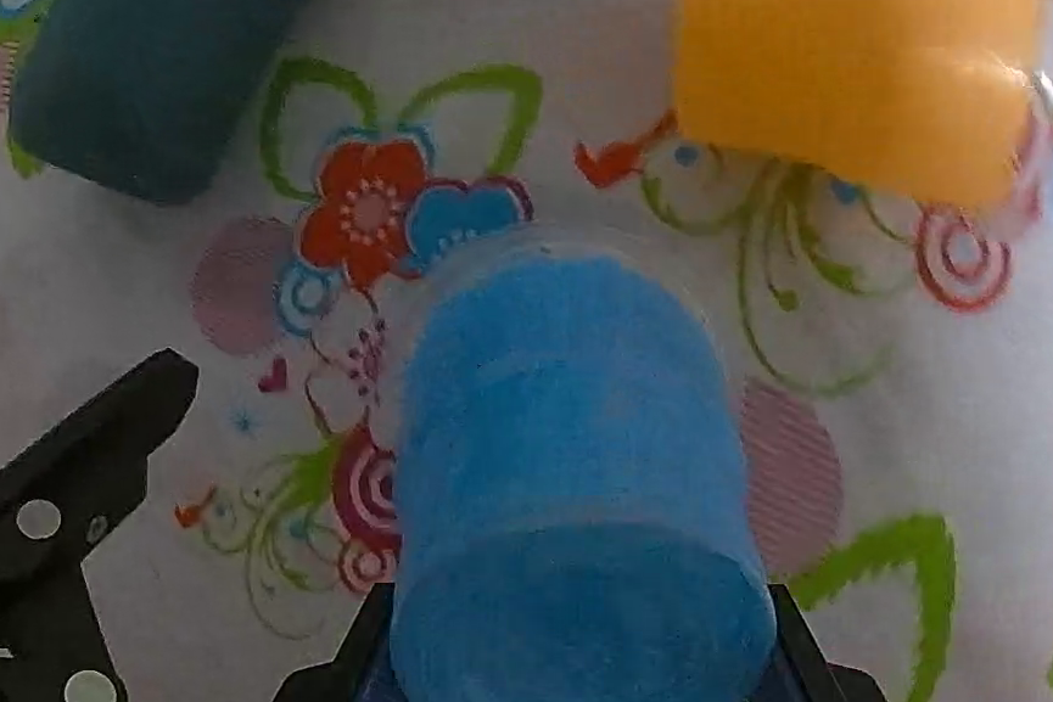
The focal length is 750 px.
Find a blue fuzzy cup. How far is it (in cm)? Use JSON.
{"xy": [572, 506], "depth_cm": 8.7}
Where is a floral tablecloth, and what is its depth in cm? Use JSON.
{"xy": [1011, 406], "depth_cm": 17.9}
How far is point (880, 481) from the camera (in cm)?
18.2
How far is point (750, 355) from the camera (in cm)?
18.1
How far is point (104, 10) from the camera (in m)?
0.131
